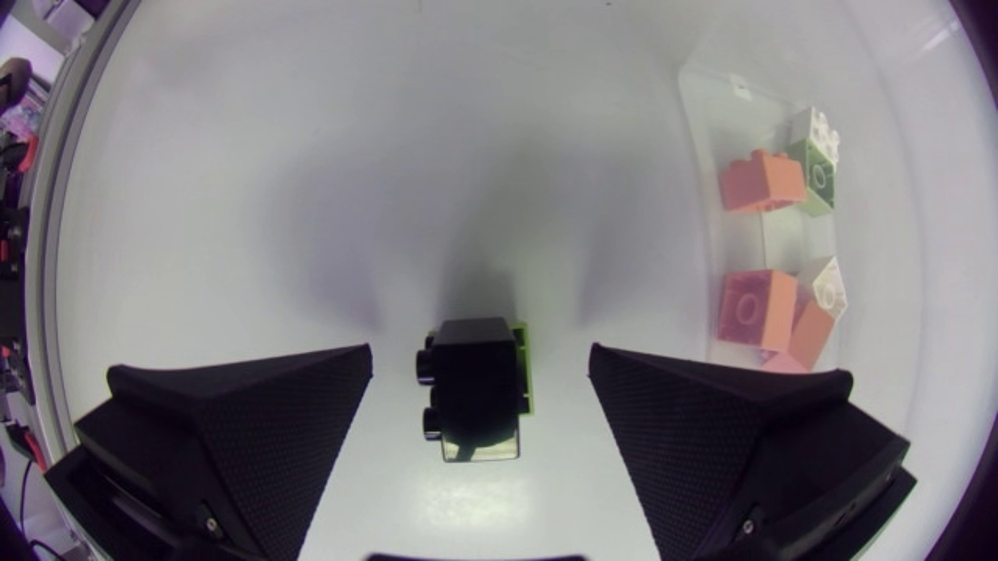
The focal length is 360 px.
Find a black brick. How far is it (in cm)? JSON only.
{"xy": [473, 390], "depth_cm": 7.8}
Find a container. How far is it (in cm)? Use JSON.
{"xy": [705, 91], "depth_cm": 14.8}
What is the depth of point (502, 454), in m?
0.078
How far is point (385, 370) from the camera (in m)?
0.130
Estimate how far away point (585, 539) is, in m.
0.126
